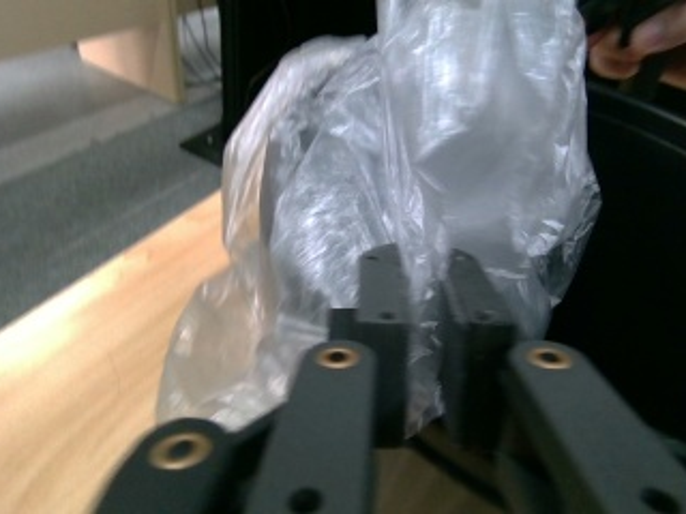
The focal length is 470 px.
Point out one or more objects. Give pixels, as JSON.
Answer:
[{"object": "film", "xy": [434, 138]}]

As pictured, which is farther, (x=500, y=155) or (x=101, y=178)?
(x=101, y=178)

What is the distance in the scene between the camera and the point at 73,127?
1779 mm

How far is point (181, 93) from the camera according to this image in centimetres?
199.2

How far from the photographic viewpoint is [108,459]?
341 mm

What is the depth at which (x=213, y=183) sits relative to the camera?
1629mm

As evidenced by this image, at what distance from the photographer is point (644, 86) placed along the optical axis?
281 millimetres

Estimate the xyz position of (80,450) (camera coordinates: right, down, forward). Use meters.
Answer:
(-0.187, 0.139, 0.343)

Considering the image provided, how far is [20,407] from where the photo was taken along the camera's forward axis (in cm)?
36.1

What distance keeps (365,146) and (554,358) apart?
9.2 cm

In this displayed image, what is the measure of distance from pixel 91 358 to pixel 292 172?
12.95 inches

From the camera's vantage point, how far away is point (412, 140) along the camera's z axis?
0.128 metres

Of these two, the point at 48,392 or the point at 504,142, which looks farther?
the point at 48,392

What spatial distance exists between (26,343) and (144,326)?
90 mm

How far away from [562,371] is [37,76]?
2.465 metres

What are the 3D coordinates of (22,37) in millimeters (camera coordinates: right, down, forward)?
(-944, -650, 1429)

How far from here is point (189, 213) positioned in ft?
1.761

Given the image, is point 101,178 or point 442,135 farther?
point 101,178
